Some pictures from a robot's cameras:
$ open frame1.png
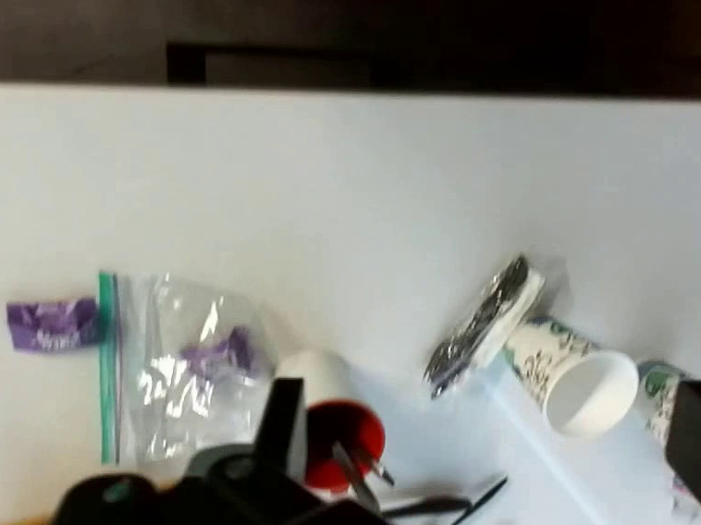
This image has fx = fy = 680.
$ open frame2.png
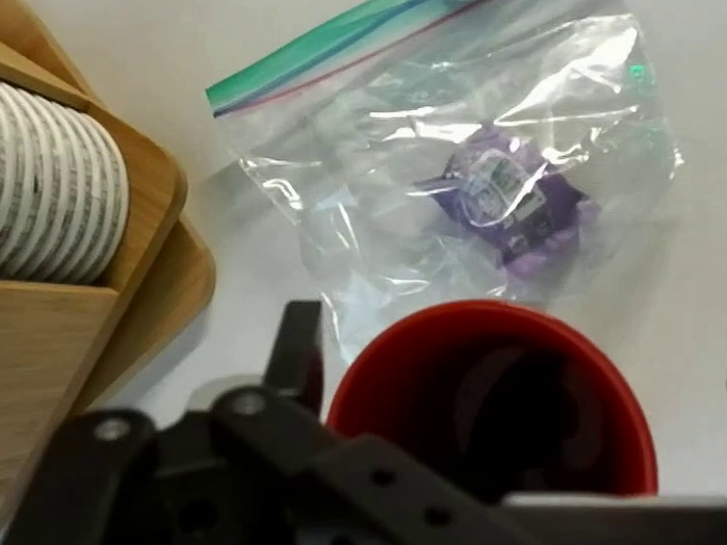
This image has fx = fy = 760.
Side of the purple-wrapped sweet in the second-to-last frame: left.
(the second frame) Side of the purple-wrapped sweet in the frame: right.
